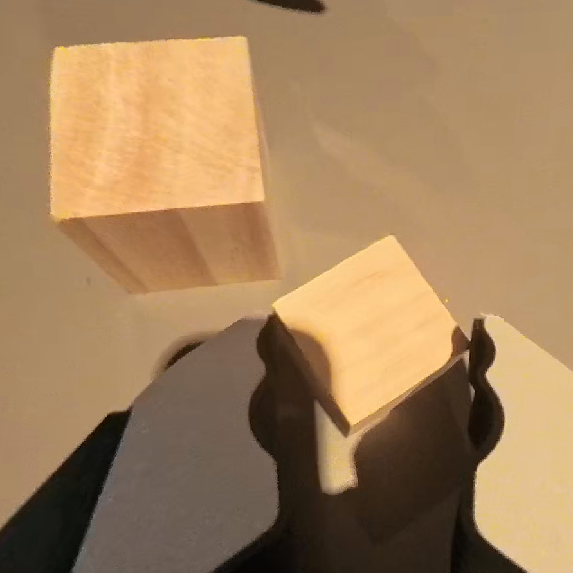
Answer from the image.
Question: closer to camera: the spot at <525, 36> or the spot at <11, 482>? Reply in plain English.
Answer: The spot at <11, 482> is the nearer one.

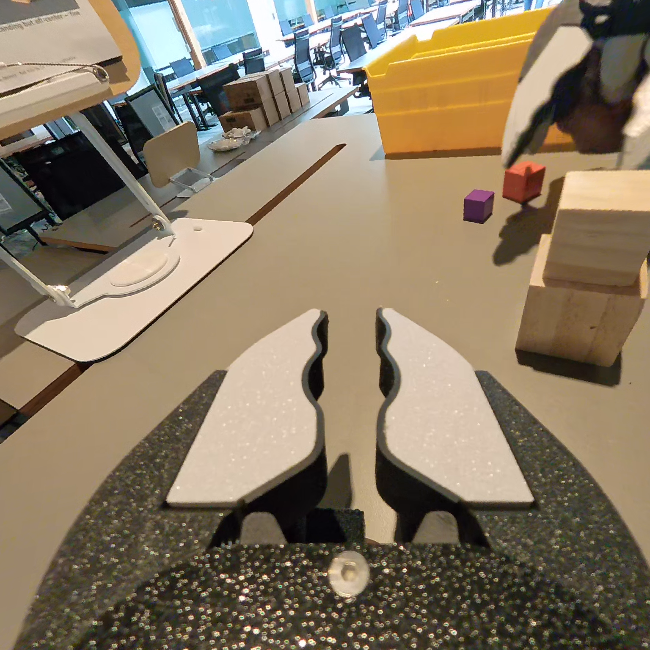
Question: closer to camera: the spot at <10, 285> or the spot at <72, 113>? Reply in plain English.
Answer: The spot at <72, 113> is the nearer one.

